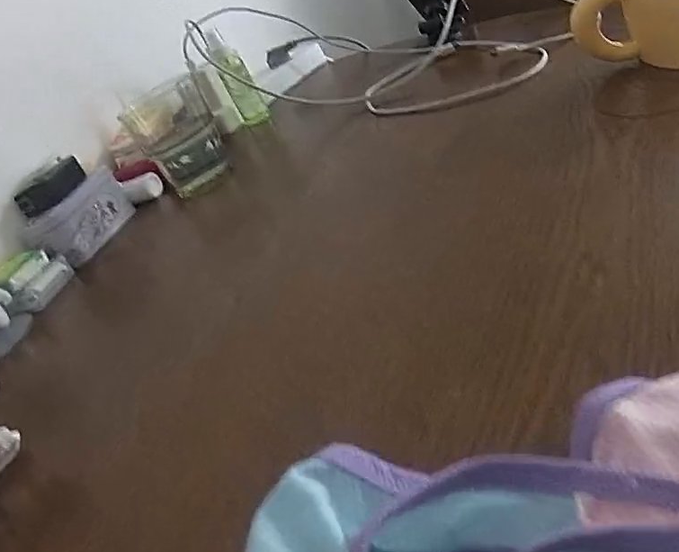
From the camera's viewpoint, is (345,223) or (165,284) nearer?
(345,223)

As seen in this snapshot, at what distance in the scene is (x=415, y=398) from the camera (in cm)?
28.0

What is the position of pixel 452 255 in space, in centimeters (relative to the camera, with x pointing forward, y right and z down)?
(36.3, 6.1, -1.2)

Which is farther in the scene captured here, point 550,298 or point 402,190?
point 402,190

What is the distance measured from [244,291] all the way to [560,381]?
23.6 centimetres

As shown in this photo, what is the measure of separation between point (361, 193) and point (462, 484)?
0.317m

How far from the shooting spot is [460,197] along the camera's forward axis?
1.361 ft

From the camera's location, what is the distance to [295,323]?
37.3cm

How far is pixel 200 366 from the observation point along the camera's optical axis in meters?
0.380

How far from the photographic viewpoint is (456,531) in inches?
7.21

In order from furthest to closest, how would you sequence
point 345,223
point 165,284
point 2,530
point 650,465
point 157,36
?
point 157,36, point 165,284, point 345,223, point 2,530, point 650,465

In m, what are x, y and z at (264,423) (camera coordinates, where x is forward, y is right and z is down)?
(0.312, -0.036, 0.069)

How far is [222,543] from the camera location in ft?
0.843

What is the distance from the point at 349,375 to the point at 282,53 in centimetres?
66.9

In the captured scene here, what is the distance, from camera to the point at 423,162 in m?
0.482

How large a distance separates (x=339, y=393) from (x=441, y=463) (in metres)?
0.074

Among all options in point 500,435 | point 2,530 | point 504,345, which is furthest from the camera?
point 2,530

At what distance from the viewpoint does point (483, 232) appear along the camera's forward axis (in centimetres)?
37.1

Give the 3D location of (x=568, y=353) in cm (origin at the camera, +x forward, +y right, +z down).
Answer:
(26.4, 9.4, 2.9)

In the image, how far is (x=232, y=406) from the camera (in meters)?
0.334

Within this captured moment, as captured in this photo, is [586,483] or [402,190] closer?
[586,483]

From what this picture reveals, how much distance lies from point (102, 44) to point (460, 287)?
644 mm

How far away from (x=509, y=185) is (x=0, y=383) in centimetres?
42.9
